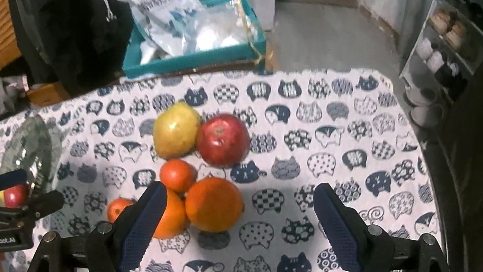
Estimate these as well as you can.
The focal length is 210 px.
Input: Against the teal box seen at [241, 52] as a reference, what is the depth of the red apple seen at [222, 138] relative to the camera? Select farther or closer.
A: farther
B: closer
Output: B
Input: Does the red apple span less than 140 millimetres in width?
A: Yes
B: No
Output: A
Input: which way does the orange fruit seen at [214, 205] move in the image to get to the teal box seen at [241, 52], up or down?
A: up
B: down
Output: A
